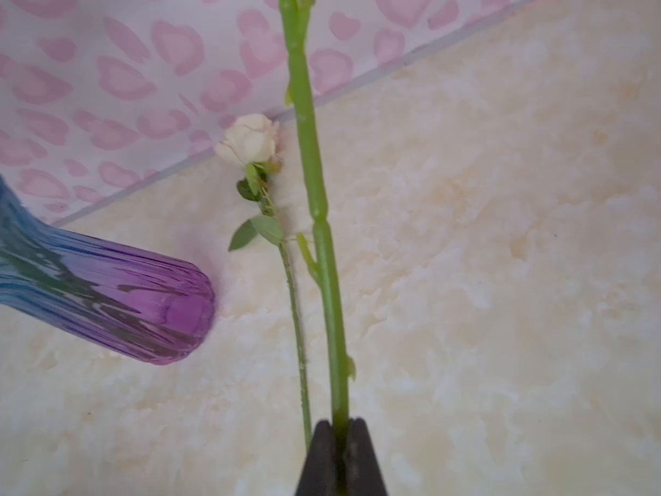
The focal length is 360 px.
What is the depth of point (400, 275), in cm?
33.5
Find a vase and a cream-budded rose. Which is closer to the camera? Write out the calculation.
Vase: at (132, 298), depth ≈ 32.8 cm
Cream-budded rose: at (248, 145), depth ≈ 41.9 cm
Compare the depths: 32.8 < 41.9
Closer to the camera: vase
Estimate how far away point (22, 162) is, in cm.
54.0
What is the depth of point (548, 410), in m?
0.25
